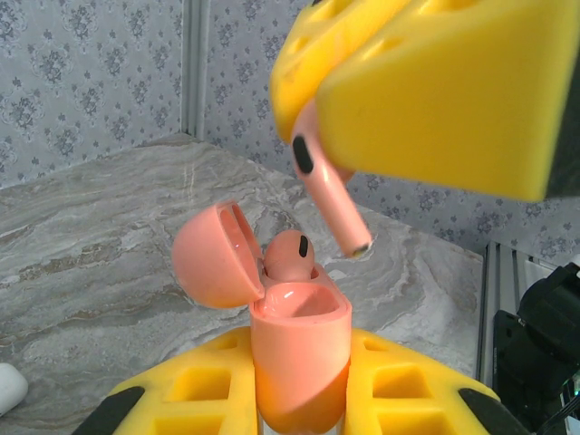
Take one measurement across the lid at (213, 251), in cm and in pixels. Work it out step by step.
Real span ≈ 1.9 cm
Edges: (198, 213), (235, 306)
Span in pixels = √((235 − 198)² + (306 − 213)²) = 100 px
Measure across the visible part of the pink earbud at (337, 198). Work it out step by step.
Real span ≈ 2.7 cm
Edges: (296, 121), (365, 250)
Span in pixels = √((365 − 296)² + (250 − 121)²) = 146 px
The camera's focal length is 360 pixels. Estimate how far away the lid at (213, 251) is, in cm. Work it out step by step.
Depth = focal length × real span ÷ span in pixels = 360 × 1.9 ÷ 100 = 6.8 cm
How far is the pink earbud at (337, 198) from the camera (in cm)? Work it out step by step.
Depth = focal length × real span ÷ span in pixels = 360 × 2.7 ÷ 146 = 6.7 cm
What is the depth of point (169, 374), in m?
0.066
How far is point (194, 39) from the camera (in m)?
0.786
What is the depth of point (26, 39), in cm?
52.2
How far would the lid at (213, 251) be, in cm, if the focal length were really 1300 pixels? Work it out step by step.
Depth = focal length × real span ÷ span in pixels = 1300 × 1.9 ÷ 100 = 24.7 cm
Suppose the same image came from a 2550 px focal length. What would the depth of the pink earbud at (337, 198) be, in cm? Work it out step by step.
Depth = focal length × real span ÷ span in pixels = 2550 × 2.7 ÷ 146 = 47.2 cm
